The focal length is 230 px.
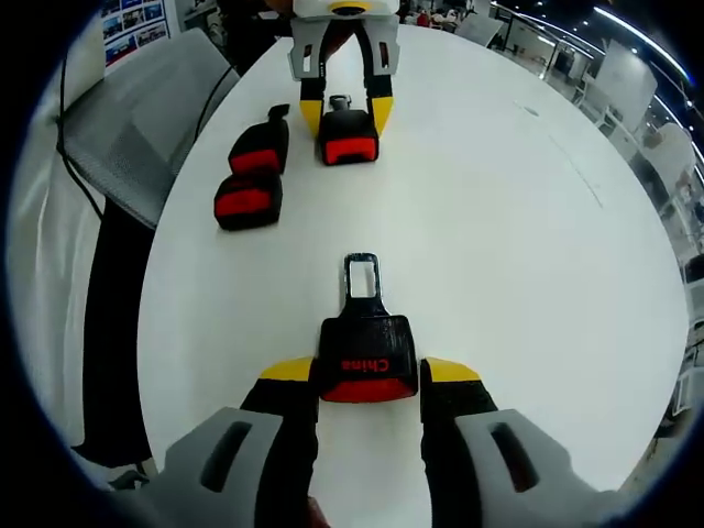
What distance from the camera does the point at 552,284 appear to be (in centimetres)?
15.3

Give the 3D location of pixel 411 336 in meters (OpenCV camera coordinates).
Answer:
(0.029, 0.040, 0.120)

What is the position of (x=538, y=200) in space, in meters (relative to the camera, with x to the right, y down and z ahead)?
(0.203, -0.070, 0.199)

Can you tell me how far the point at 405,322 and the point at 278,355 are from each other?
0.255 ft

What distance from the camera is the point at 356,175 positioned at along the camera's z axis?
0.20 meters

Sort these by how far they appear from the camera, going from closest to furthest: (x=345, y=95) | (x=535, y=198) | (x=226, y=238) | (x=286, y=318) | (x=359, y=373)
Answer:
(x=359, y=373), (x=286, y=318), (x=226, y=238), (x=535, y=198), (x=345, y=95)

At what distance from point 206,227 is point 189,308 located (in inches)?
2.88

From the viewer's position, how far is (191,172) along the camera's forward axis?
0.675 feet

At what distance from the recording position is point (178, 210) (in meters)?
0.18

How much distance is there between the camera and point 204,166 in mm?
209

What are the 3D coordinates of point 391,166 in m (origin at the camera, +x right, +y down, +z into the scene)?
(0.030, -0.090, 0.205)

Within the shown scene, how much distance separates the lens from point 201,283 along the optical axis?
0.479ft

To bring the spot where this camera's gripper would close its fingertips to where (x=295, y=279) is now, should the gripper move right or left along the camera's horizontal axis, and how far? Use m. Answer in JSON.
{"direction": "left", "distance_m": 0.046}

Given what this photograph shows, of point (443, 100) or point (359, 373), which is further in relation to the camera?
point (443, 100)

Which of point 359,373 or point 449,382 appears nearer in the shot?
point 449,382

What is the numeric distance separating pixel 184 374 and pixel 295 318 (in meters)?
0.10

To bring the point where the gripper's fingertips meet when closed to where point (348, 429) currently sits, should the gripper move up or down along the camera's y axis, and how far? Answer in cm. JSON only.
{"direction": "down", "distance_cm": 3.4}

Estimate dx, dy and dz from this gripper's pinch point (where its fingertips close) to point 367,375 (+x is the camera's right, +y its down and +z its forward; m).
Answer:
(0.000, -0.007, -0.022)

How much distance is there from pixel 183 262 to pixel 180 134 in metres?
0.22

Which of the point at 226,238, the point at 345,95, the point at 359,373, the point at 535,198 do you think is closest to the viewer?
the point at 359,373

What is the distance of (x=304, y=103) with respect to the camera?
173 millimetres

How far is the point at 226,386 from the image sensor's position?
0.376 ft

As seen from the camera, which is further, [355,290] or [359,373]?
[355,290]

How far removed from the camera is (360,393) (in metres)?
0.10

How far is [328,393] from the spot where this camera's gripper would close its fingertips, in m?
0.03

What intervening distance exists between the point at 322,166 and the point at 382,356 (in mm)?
171

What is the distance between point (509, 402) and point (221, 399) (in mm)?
190
